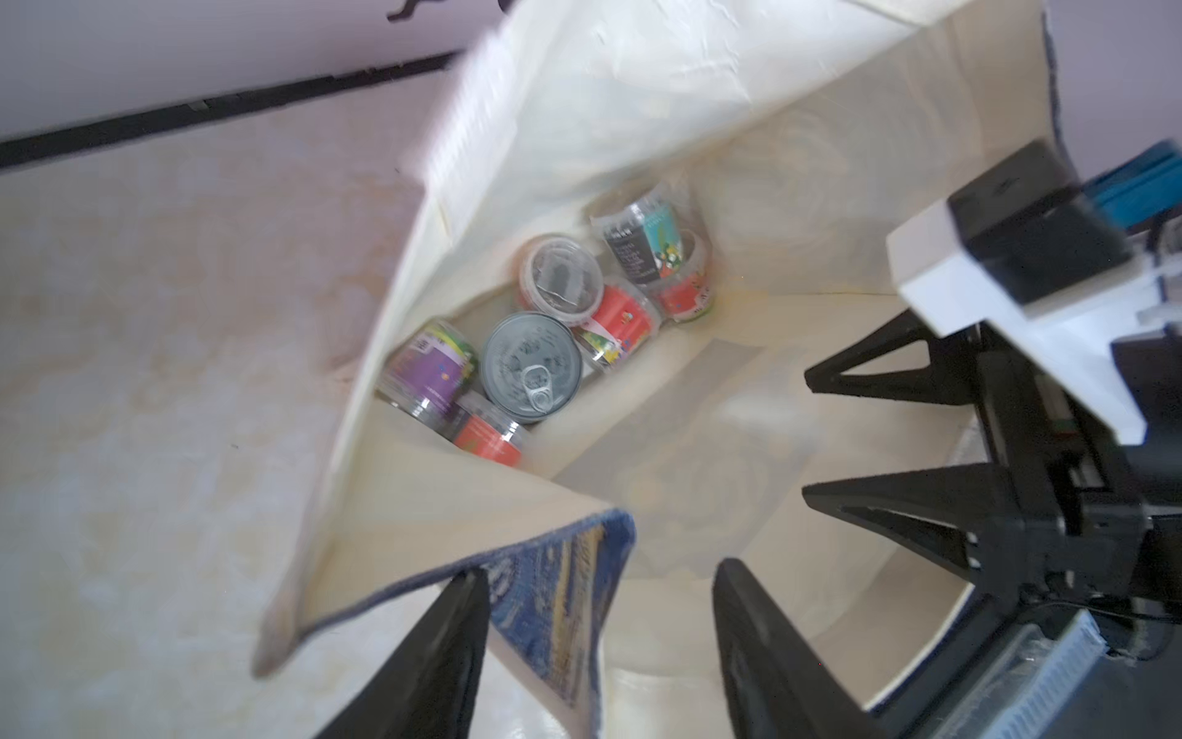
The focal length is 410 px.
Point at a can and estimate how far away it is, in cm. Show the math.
Location: (531, 367)
Endpoints: (500, 407), (563, 324)
Apparent size = sqrt((563 - 500)^2 + (407 - 324)^2) = 104 px
True size: about 7.3 cm
Distance from the camera = focal length * true size / apparent size = 410 * 7.3 / 104 = 28.8 cm
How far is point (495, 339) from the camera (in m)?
0.293
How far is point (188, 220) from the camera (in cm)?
34.3
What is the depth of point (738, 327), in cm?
36.4
